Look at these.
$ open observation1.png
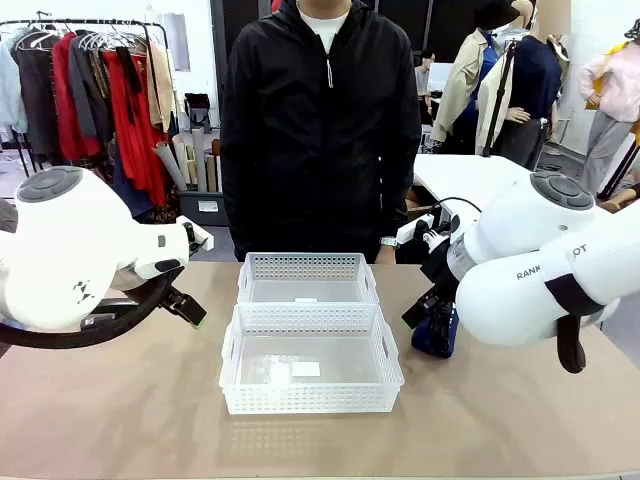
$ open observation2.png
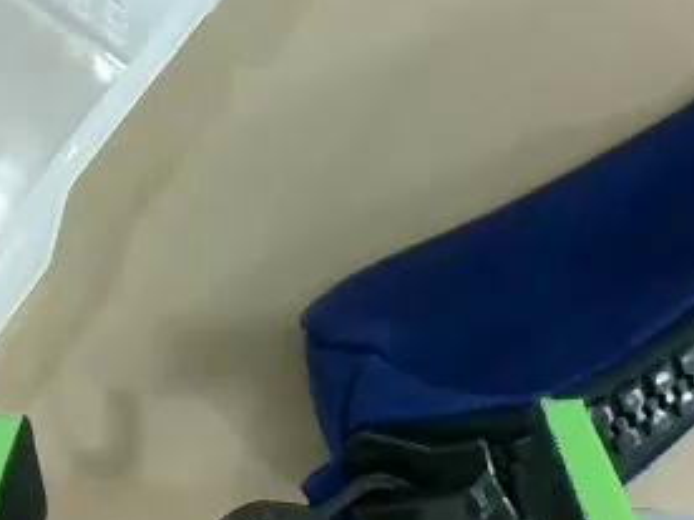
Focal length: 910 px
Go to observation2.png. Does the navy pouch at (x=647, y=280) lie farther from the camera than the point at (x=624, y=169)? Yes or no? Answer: No
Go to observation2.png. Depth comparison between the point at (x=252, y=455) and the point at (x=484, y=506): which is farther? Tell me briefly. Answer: Probably the point at (x=252, y=455).
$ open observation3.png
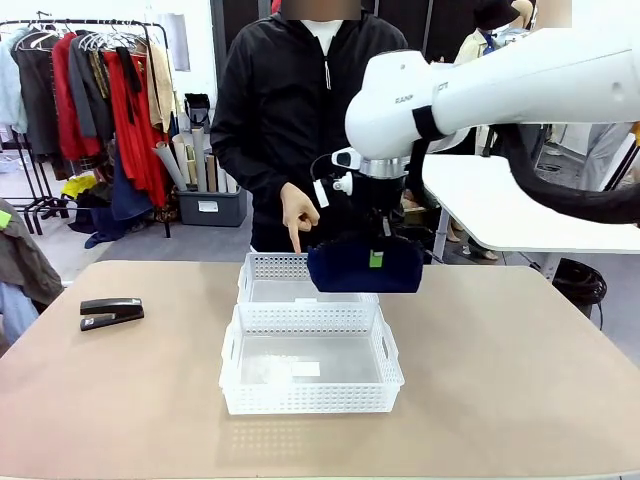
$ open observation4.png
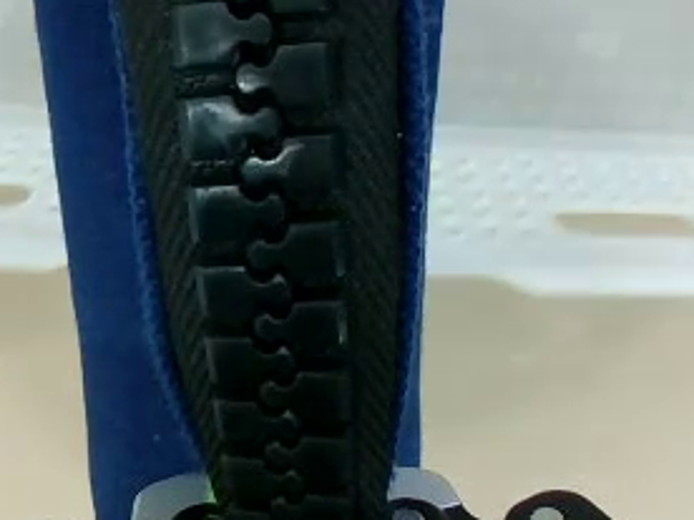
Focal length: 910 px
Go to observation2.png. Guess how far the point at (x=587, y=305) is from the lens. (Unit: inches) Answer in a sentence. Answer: The point at (x=587, y=305) sits about 8.4 inches away.
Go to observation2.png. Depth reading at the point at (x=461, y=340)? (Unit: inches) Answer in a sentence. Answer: It's roughly 8.5 inches from the lens.
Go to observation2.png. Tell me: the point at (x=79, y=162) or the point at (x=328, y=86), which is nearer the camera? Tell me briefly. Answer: the point at (x=79, y=162)
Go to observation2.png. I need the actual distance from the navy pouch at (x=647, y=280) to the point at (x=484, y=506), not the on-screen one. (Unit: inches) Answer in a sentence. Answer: That's roughly 2.7 inches.
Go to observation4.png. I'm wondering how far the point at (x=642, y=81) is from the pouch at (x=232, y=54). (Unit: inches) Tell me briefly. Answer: Estimated: 10.8 inches.
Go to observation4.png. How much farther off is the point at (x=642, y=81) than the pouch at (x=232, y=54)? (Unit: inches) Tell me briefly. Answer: Roughly 9.6 inches farther from the camera.
